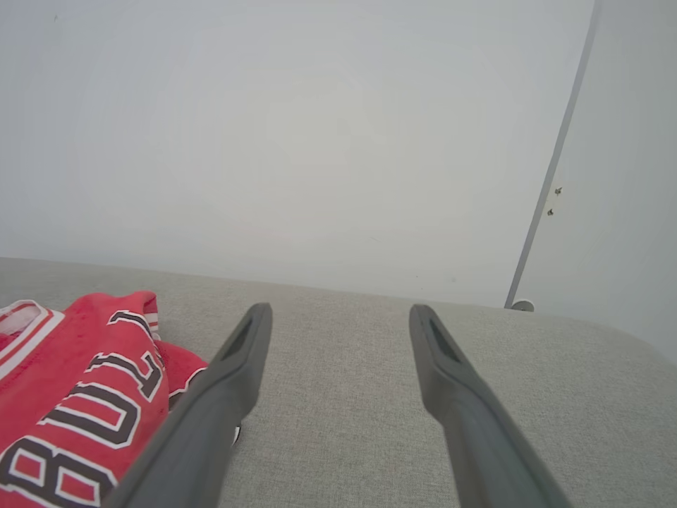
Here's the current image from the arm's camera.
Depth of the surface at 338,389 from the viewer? The estimated depth of the surface at 338,389 from the camera is 28.3 cm.
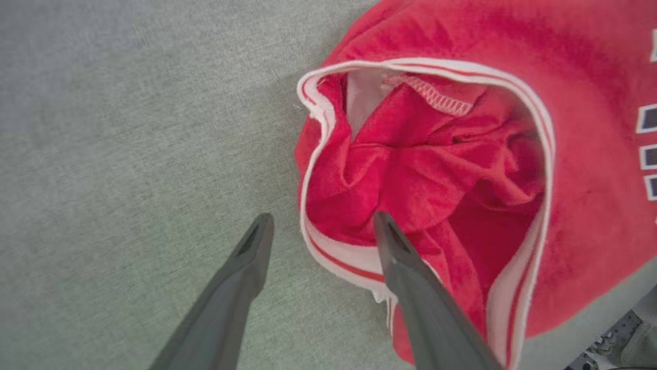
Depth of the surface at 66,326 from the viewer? The estimated depth of the surface at 66,326 from the camera is 12.1 cm.
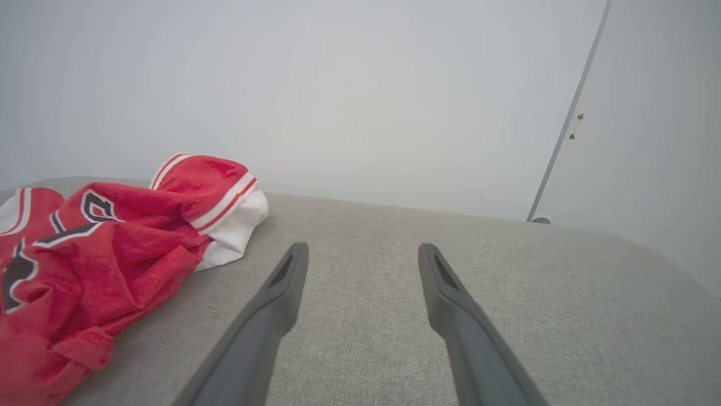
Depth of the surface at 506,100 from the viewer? The estimated depth of the surface at 506,100 from the camera is 46.6 cm.
